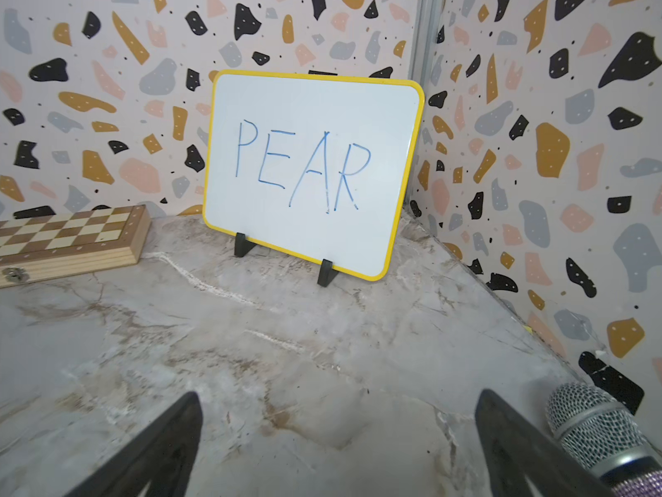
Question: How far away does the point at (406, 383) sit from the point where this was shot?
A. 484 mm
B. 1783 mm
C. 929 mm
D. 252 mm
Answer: D

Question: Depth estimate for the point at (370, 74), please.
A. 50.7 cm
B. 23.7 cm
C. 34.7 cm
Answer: A

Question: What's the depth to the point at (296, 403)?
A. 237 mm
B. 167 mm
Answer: A

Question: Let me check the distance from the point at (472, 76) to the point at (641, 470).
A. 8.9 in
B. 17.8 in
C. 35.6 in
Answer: B

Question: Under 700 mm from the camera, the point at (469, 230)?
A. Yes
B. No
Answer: A

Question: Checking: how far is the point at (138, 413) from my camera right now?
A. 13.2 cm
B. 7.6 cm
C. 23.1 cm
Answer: C

